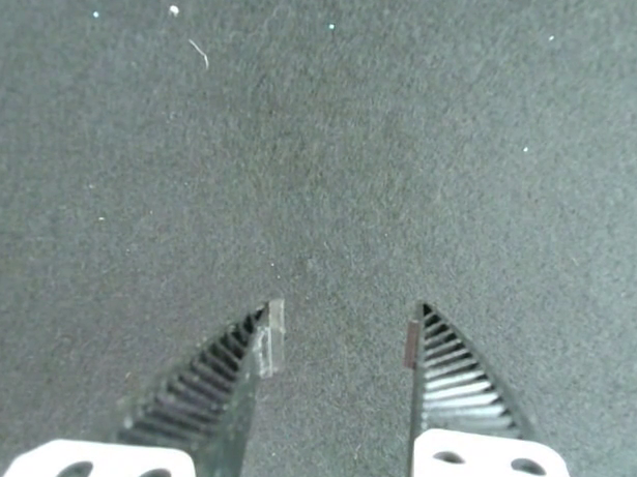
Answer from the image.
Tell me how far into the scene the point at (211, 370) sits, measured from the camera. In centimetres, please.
9.8 centimetres

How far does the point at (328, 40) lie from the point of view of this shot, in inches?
7.8 inches

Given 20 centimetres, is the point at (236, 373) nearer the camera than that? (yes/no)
Yes

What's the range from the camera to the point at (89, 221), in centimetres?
20.9 centimetres

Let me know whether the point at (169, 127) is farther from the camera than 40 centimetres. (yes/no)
No

